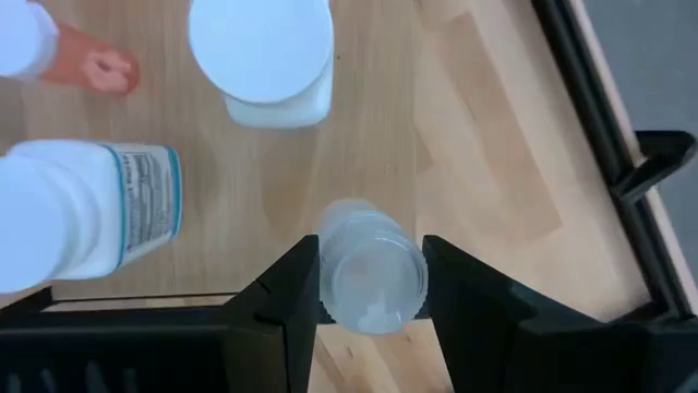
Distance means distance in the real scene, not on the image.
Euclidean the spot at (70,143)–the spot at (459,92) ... 31.4 centimeters
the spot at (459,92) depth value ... 34.7 centimeters
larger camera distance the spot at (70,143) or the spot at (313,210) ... the spot at (313,210)
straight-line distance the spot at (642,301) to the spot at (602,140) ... 18.4 centimeters
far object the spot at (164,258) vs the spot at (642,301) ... the spot at (642,301)
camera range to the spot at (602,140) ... 35.0 centimeters
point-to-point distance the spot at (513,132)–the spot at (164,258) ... 32.5 centimeters
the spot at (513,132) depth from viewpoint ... 35.3 centimeters
